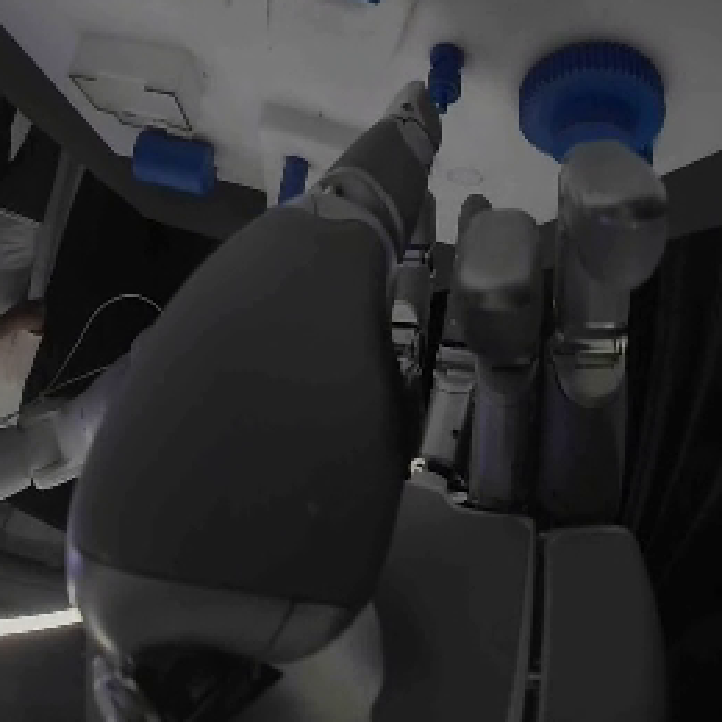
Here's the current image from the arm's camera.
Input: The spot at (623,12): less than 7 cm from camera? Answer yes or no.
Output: No
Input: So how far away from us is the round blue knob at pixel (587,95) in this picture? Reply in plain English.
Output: The picture puts the round blue knob at pixel (587,95) at a depth of 11.2 cm.
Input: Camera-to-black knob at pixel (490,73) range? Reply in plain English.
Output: I can't tell, because I don't see any black knob.
